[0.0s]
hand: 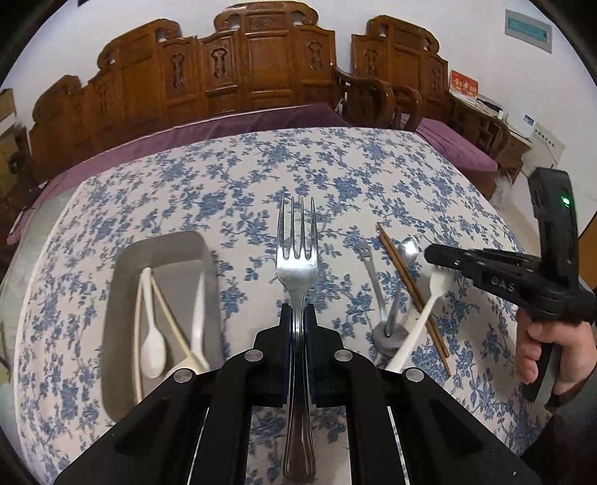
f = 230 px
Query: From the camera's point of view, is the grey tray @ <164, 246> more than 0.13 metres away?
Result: Yes
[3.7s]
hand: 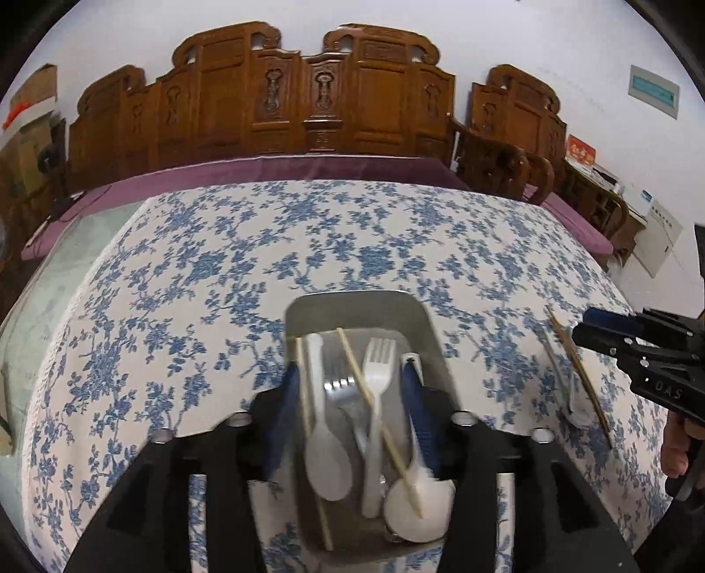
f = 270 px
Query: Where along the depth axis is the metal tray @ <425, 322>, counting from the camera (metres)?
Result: 0.231 metres
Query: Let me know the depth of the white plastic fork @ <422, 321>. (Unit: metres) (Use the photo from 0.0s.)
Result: 0.175 metres
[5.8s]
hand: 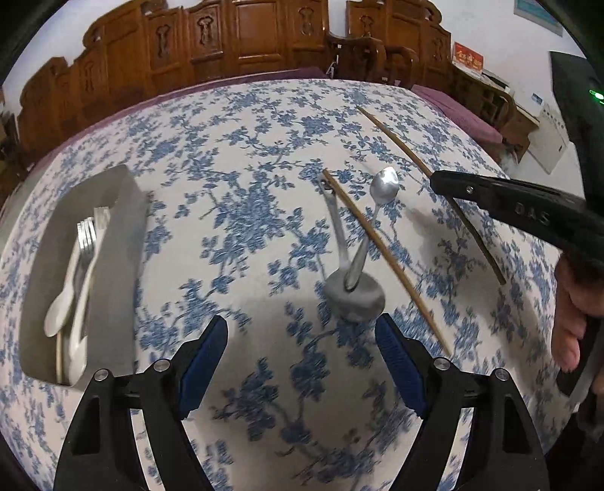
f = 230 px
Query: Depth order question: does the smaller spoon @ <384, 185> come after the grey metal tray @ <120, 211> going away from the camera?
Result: Yes
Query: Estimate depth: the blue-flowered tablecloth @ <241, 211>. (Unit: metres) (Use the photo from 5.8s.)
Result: 0.206 metres
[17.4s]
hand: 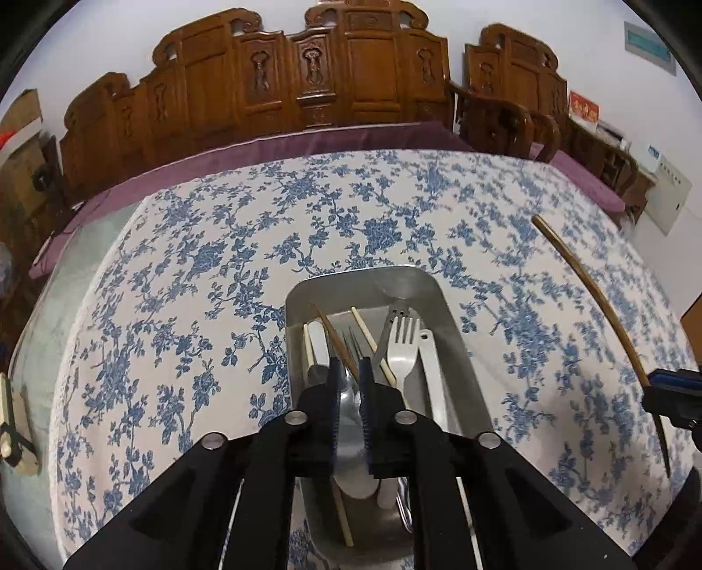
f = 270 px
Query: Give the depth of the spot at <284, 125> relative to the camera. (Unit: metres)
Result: 0.929 metres
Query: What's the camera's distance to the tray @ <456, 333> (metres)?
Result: 0.186 metres
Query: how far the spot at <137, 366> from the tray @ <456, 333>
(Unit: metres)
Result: 0.316 metres
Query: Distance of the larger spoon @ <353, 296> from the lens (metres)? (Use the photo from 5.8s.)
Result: 0.158 metres
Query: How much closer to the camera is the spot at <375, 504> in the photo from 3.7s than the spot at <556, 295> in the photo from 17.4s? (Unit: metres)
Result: 0.109 metres
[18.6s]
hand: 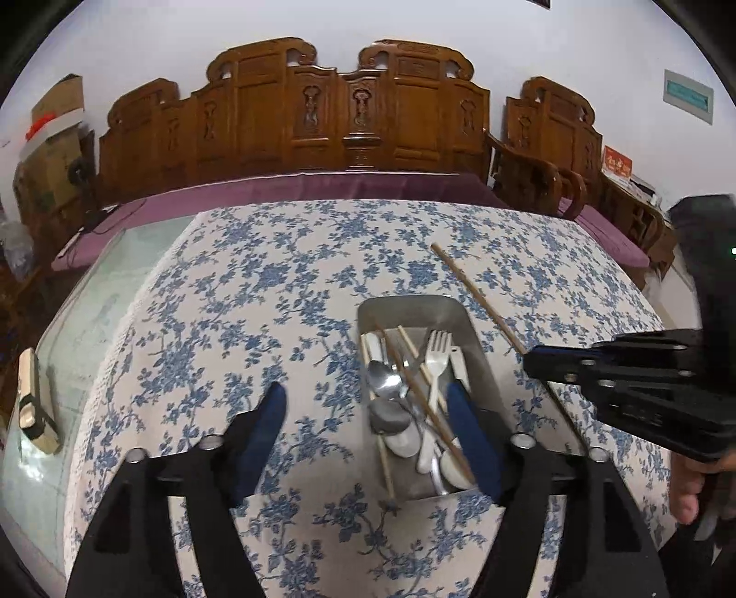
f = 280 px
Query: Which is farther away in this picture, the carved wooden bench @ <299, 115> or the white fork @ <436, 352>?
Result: The carved wooden bench
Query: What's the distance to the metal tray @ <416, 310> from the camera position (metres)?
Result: 0.325 metres
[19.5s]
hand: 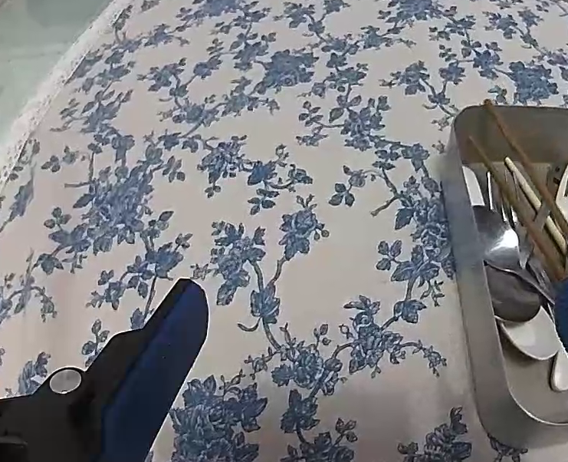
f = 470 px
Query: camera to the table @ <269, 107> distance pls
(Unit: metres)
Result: 0.378 metres
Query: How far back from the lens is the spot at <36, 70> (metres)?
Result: 0.455 metres
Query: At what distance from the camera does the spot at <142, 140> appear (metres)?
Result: 0.367 metres
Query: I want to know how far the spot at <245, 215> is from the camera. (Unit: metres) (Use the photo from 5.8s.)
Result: 0.204 metres
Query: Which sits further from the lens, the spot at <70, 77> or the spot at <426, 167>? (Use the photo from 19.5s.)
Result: The spot at <70, 77>
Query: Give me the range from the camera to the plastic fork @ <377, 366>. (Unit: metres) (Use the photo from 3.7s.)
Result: 0.230 metres
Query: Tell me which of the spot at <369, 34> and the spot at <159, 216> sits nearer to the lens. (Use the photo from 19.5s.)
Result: The spot at <159, 216>
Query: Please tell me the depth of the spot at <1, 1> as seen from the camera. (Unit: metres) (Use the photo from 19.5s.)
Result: 0.602 metres
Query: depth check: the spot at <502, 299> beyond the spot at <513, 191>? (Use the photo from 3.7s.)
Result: No
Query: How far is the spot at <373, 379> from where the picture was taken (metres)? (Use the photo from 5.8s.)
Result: 0.134 metres
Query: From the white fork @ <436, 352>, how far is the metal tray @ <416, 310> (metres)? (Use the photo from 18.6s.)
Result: 0.056 metres
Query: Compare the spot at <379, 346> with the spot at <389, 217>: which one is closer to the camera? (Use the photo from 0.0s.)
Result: The spot at <379, 346>
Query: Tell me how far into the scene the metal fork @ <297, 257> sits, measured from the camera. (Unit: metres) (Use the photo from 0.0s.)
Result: 0.149 metres
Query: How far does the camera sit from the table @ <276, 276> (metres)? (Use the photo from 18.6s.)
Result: 0.410 metres
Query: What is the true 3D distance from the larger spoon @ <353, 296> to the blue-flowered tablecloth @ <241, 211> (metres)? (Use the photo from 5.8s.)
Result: 0.124 metres
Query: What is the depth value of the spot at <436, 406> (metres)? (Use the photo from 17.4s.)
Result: 0.180 metres
